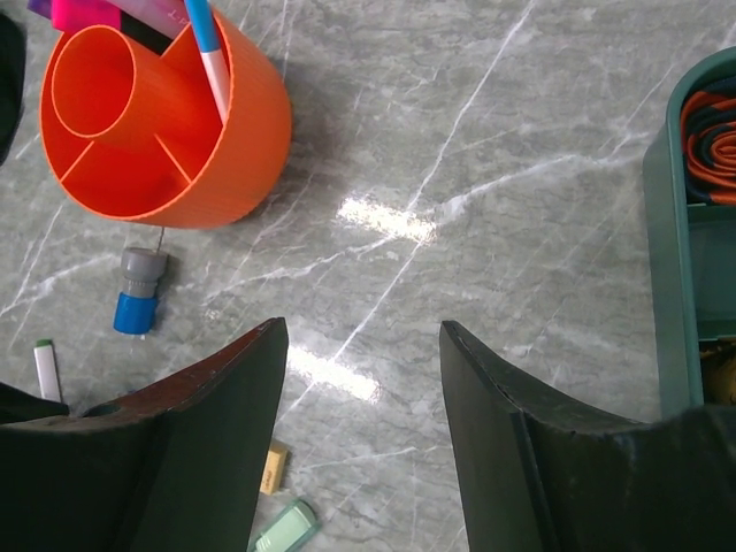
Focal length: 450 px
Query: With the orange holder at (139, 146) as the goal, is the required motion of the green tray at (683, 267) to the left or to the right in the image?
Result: left
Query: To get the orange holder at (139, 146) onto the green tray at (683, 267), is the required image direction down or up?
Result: down
